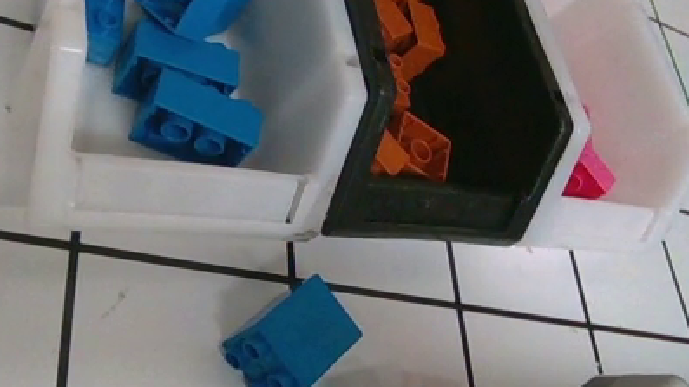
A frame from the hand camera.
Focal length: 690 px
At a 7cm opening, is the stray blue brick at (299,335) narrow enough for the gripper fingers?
yep
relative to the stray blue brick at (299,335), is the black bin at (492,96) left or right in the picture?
right
